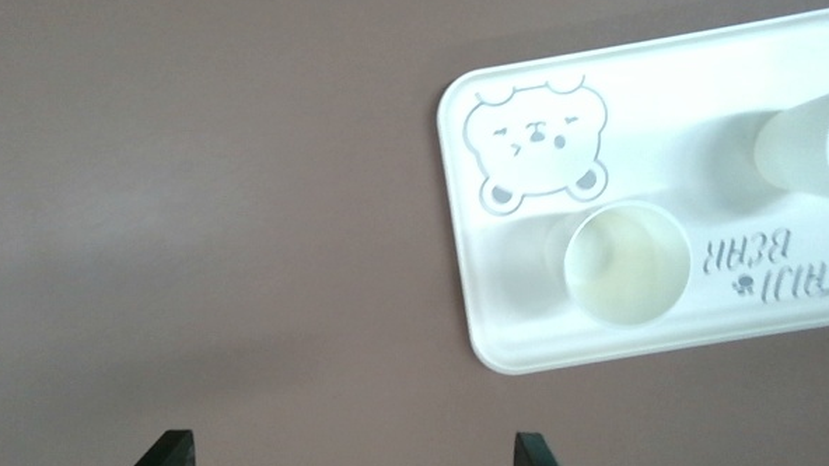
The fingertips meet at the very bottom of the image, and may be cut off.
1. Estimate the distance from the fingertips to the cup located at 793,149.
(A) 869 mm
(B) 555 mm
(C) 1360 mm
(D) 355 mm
D
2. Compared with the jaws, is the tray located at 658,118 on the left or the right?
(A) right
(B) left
A
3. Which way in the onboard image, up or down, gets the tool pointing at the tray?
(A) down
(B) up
B
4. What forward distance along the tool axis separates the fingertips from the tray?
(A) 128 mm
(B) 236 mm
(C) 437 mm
B
